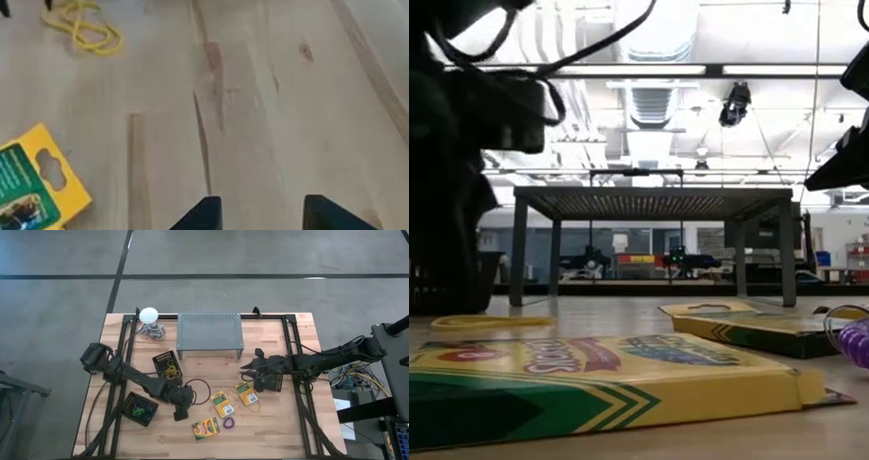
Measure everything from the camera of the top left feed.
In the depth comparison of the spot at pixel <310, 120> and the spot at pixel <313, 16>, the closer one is the spot at pixel <310, 120>.
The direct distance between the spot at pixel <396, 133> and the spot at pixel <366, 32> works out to 3.9 inches.
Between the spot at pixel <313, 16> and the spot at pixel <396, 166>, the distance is 5.9 inches.
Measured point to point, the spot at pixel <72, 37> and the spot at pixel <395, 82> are 9.2 inches apart.
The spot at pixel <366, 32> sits 13.5 inches from the camera.
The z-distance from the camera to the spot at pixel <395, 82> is 12.0 inches.
